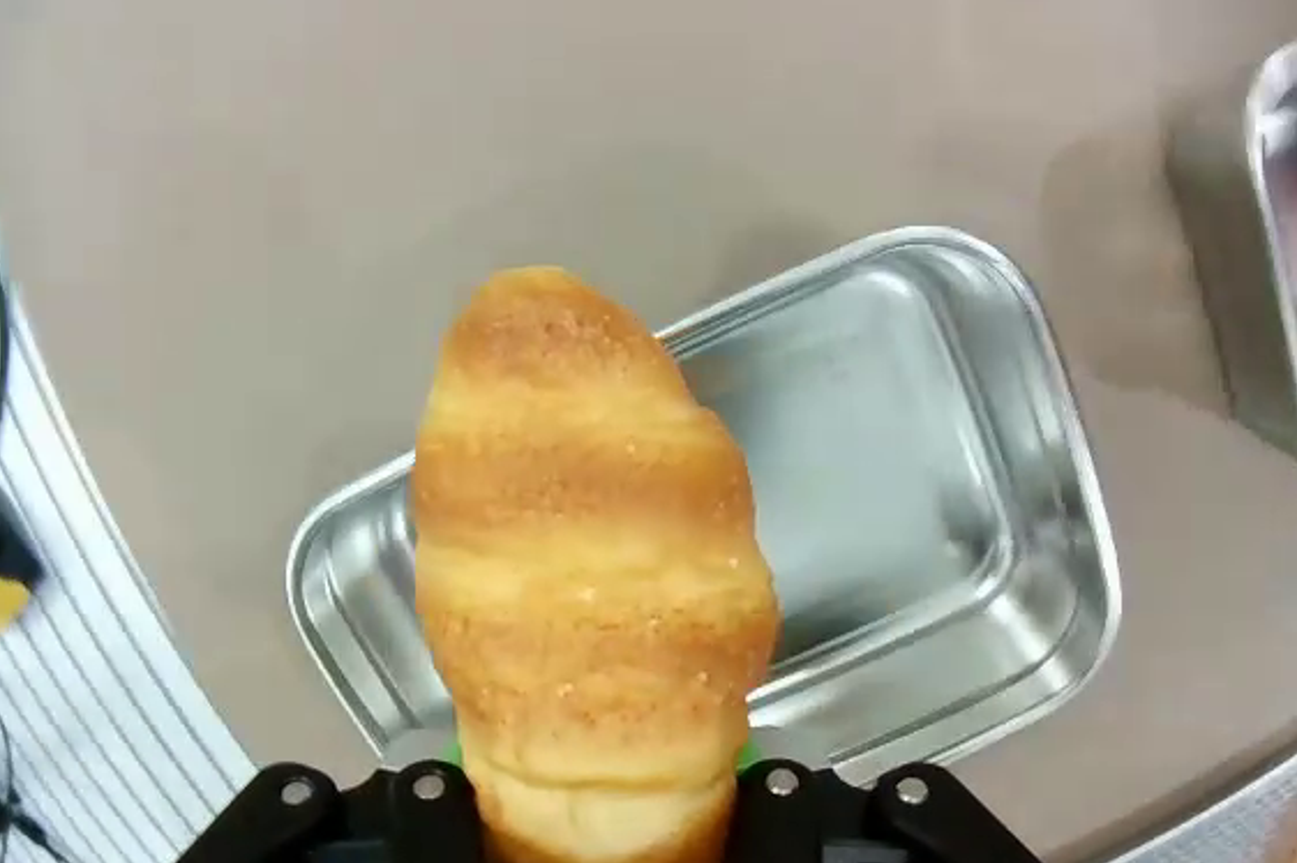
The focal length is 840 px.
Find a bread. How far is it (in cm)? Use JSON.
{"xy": [589, 571], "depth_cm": 9.4}
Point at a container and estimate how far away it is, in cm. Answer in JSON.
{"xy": [901, 501], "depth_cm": 22.7}
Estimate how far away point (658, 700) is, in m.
0.092
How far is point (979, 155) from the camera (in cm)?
20.4
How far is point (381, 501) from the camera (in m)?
0.191
